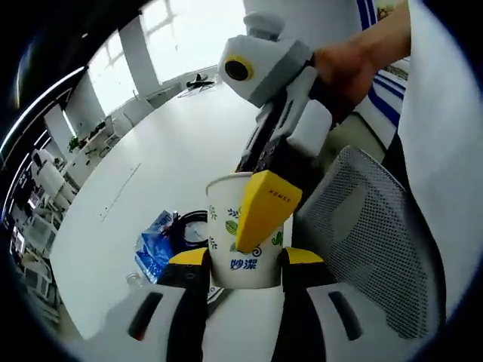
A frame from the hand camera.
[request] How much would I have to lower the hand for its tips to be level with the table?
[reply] Approximately 137mm
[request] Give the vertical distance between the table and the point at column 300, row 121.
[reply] Approximately 218mm
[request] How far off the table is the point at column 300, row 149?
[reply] Approximately 206mm
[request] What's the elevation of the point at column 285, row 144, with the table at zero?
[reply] Approximately 208mm
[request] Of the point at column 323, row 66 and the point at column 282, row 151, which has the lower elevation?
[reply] The point at column 282, row 151
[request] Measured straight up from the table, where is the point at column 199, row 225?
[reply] Approximately 0mm
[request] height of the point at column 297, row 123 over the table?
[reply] Approximately 216mm
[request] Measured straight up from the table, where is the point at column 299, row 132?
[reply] Approximately 214mm
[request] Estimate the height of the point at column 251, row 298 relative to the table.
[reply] Approximately 0mm
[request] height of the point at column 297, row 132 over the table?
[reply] Approximately 214mm
